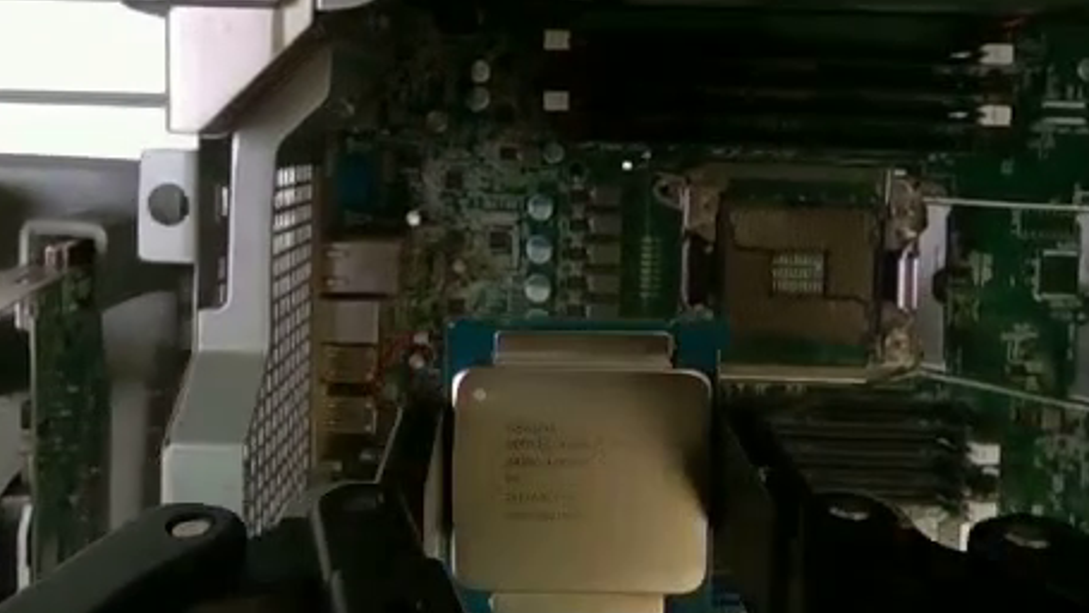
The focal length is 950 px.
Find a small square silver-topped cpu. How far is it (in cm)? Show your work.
Location: (582, 468)
Edges: (451, 479), (707, 483)
Size in the image = √((707 - 451)² + (483 - 479)²) = 256 px
Real size ≈ 3.9 cm
Distance from the camera = focal length · real size / size in the image = 950 · 3.9 / 256 = 14.5 cm
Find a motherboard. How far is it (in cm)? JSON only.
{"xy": [917, 211], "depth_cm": 32.6}
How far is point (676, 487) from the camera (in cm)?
14.3
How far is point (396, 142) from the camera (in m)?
0.337
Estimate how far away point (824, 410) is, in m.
0.332
